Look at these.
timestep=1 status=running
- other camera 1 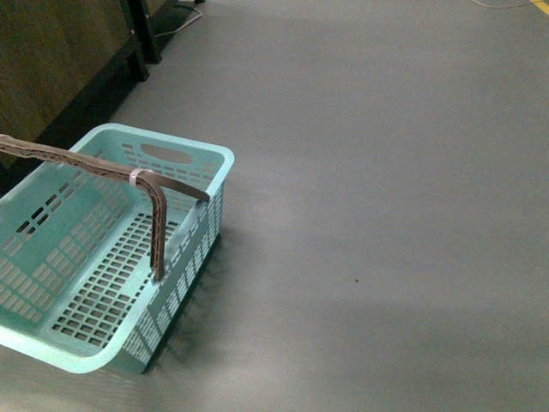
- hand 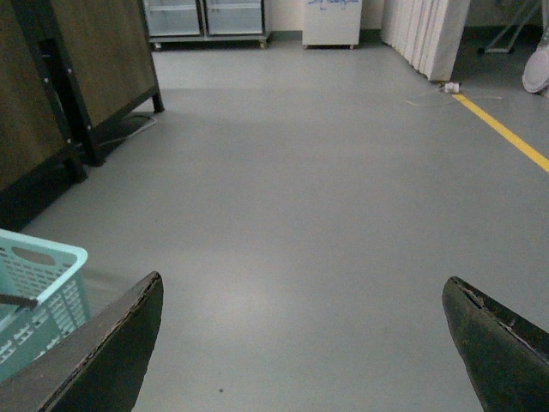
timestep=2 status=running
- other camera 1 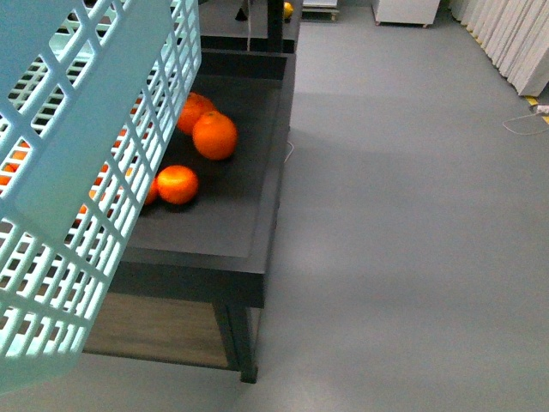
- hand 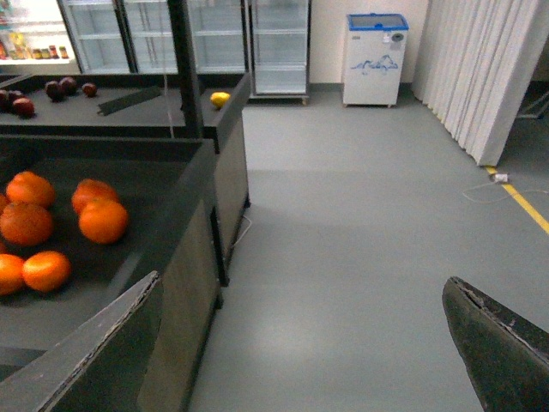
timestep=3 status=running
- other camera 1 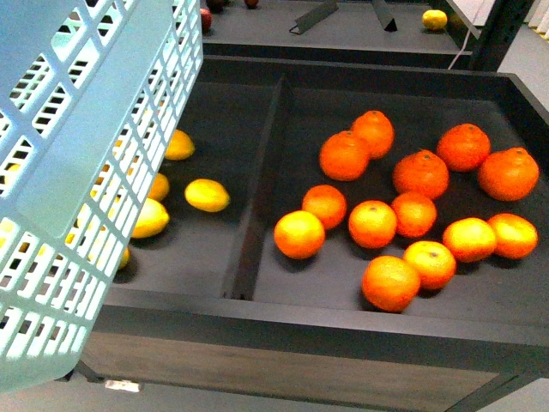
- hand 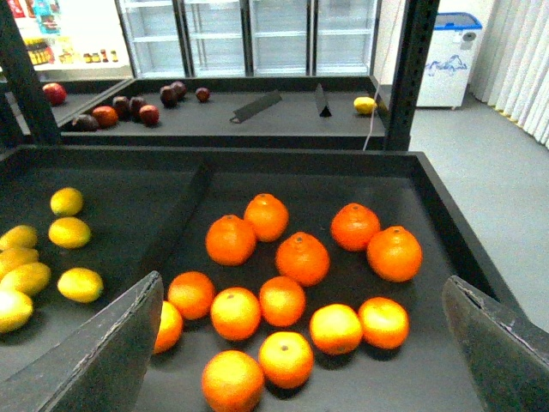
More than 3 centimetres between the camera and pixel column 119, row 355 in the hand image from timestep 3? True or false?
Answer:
true
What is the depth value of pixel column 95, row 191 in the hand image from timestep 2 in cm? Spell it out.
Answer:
eighty-one centimetres
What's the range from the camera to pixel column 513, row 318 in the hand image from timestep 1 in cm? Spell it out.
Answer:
eight centimetres
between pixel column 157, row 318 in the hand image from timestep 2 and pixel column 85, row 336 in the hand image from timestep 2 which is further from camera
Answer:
pixel column 157, row 318 in the hand image from timestep 2
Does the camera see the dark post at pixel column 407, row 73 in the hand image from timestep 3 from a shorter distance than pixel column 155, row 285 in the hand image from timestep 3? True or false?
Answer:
false
